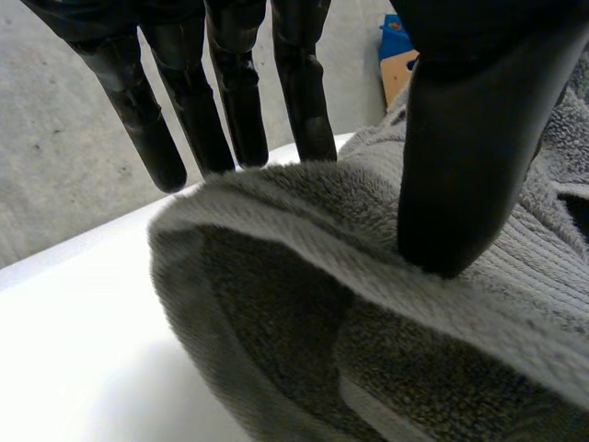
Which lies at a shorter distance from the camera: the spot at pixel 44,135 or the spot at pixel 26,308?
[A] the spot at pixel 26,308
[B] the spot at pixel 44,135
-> A
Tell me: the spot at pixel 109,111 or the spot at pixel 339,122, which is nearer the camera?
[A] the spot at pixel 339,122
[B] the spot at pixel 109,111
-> B
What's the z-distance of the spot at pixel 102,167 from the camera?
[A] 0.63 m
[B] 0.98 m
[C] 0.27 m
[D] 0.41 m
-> A
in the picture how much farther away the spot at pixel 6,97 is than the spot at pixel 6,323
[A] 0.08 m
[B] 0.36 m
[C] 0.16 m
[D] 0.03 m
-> C
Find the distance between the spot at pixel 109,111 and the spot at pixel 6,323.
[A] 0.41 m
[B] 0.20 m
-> A
